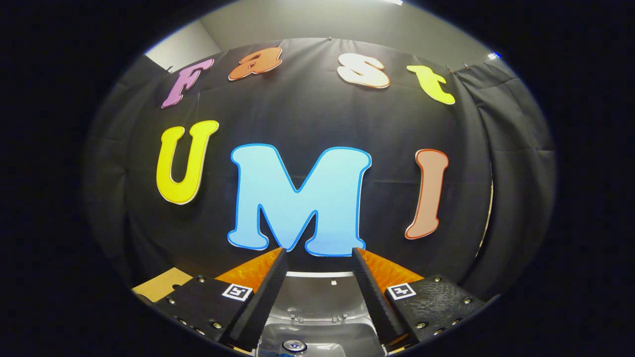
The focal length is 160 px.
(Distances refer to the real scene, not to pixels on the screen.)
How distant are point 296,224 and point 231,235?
0.18m

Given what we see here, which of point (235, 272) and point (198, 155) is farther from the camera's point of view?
point (198, 155)

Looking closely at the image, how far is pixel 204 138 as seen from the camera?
1.162 feet

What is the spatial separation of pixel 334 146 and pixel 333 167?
0.06m

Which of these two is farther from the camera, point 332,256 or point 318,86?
point 318,86

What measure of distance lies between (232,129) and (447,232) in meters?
0.78

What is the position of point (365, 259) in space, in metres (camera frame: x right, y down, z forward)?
(0.040, 0.076, 0.119)

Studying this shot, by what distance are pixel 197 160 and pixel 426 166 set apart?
648mm

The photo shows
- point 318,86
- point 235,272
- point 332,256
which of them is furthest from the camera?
point 318,86

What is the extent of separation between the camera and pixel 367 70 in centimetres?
38.3

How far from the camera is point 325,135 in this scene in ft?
1.20

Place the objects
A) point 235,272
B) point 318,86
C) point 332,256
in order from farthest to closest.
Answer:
point 318,86 > point 332,256 > point 235,272

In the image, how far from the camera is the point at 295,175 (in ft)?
1.16

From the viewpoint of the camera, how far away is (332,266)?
36.2cm

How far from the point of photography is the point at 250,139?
1.185 feet

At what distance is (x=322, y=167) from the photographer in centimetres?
35.0

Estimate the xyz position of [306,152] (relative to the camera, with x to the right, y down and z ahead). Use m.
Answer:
(-0.031, -0.080, 0.360)

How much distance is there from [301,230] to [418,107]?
1.749 feet

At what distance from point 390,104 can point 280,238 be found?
504 mm

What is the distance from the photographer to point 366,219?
14.05 inches

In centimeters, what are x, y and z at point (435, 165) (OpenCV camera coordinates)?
(33.9, -5.7, 36.9)

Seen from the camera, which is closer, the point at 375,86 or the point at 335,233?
the point at 335,233

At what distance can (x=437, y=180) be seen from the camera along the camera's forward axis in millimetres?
372
